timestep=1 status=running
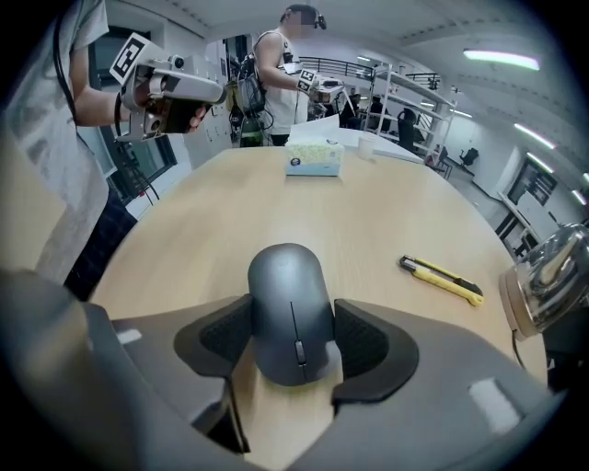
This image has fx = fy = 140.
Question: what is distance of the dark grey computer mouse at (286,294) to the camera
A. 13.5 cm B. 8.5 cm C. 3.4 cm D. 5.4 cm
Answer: B

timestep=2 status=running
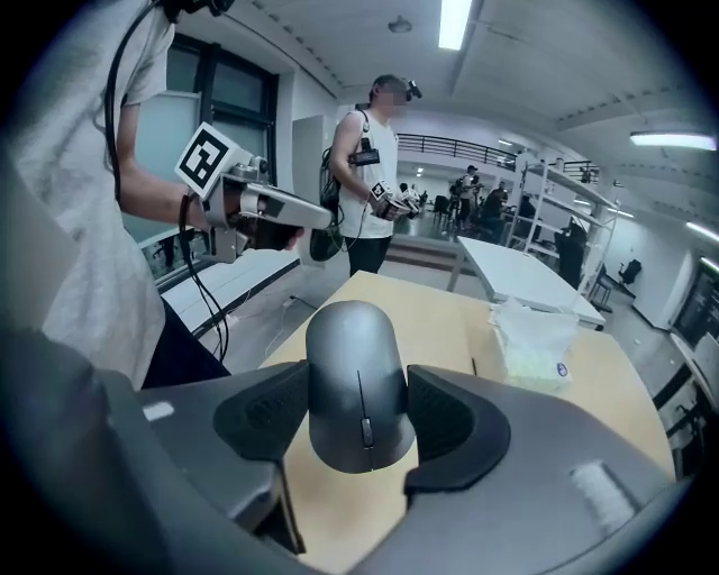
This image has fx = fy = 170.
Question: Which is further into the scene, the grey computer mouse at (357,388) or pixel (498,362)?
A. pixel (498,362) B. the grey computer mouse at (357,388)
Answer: A

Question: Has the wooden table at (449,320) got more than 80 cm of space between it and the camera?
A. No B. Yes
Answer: A

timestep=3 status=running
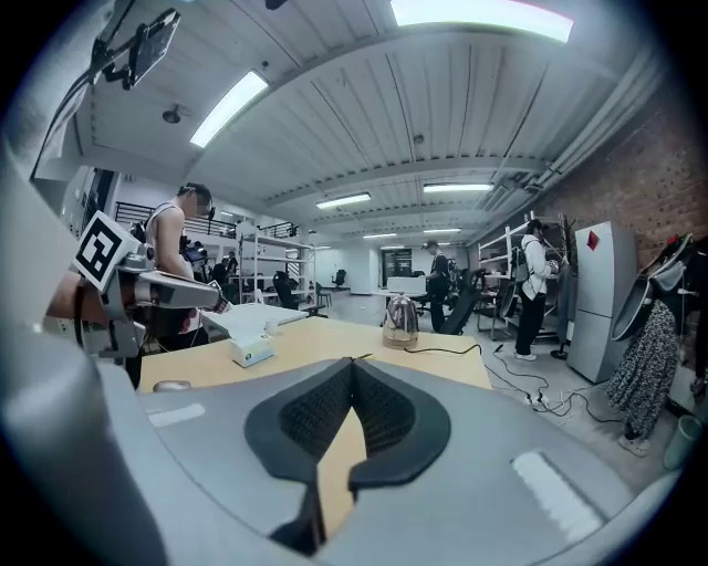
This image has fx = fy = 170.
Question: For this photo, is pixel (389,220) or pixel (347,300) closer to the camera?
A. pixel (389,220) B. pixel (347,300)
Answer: A

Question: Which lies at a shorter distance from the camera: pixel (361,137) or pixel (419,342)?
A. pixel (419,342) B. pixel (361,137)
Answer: A

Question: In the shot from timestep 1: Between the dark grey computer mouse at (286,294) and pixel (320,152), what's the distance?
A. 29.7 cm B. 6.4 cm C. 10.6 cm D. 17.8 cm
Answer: A

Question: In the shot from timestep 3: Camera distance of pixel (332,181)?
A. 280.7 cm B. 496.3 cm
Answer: A

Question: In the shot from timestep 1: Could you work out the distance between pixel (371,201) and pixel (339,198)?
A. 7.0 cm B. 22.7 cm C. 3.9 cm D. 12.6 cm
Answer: A

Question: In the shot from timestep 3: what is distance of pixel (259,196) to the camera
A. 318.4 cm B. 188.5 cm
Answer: A

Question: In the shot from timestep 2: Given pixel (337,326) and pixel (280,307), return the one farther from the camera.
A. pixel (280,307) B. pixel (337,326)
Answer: A

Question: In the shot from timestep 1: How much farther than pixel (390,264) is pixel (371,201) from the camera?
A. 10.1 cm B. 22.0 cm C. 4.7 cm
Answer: A

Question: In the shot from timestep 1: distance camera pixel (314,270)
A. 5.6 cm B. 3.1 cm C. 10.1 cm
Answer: C

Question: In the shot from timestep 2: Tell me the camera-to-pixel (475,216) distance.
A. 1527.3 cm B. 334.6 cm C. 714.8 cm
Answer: B

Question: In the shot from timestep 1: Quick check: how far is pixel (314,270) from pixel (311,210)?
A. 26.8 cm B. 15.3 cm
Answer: B

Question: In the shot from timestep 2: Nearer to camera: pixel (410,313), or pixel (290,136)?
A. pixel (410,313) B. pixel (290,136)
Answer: A

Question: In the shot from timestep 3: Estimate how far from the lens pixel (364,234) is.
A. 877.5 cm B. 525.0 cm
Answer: B

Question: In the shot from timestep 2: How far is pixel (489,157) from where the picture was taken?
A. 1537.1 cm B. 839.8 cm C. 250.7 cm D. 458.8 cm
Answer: D

